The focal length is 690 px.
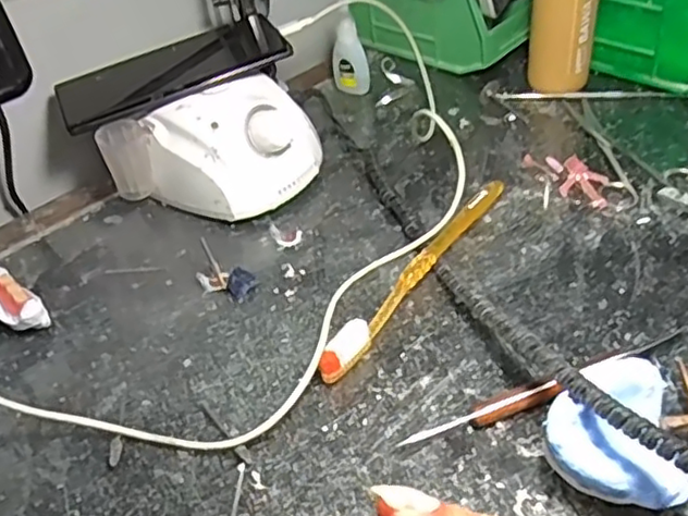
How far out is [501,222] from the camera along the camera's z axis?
0.465 metres

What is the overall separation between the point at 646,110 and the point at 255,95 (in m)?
0.309

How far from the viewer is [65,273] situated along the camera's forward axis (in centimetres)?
47.7

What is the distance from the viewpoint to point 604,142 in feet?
1.689

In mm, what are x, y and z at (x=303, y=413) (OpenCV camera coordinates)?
(-22, 83, 369)

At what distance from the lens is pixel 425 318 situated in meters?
0.409

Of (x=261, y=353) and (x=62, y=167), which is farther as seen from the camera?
(x=62, y=167)

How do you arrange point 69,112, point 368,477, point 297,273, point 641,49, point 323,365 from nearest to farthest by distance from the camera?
point 368,477
point 323,365
point 297,273
point 69,112
point 641,49

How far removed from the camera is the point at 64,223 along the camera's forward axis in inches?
20.60

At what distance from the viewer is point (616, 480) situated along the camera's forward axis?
0.928 feet

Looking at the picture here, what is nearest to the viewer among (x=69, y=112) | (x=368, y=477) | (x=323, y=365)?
(x=368, y=477)

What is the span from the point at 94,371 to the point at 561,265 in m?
0.290

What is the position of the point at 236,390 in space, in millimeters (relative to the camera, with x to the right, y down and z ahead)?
(-60, 74, 387)

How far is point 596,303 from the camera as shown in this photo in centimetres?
40.2

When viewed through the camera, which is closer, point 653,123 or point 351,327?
point 351,327

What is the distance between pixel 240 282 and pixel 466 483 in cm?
19.5

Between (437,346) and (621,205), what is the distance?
0.175 meters

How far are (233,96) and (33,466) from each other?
0.854ft

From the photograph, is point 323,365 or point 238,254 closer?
point 323,365

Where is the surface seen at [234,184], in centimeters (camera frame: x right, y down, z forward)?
(-7.5, -5.0, 47.6)

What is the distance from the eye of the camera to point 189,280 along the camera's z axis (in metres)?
0.458

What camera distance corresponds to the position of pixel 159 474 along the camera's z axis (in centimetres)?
35.2

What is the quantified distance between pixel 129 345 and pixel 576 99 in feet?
1.283
